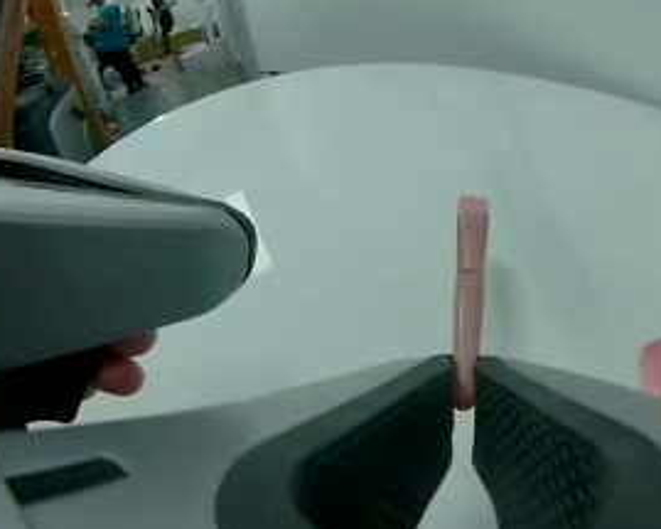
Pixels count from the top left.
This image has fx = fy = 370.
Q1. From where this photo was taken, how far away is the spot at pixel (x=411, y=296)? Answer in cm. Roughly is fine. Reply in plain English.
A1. In this image, the depth of the spot at pixel (x=411, y=296) is roughly 20 cm.

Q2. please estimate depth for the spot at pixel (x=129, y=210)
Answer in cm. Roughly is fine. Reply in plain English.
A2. The depth of the spot at pixel (x=129, y=210) is 8 cm.

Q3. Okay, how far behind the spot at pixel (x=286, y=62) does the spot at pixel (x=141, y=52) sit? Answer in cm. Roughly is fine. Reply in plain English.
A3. The difference in camera distance, the spot at pixel (x=141, y=52) minus the spot at pixel (x=286, y=62), is 273 cm.

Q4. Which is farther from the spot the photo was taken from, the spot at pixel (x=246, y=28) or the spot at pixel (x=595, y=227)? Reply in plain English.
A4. Comparing how far the spot at pixel (x=246, y=28) and the spot at pixel (x=595, y=227) are from the camera, the farther is the spot at pixel (x=246, y=28).

